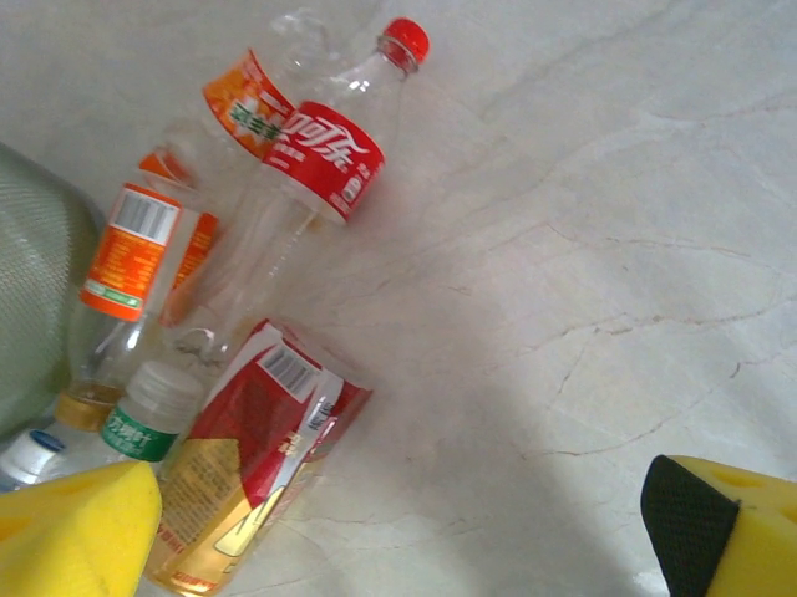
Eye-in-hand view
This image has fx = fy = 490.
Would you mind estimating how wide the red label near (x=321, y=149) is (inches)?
2.3 inches

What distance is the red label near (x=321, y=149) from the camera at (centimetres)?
27.1 centimetres

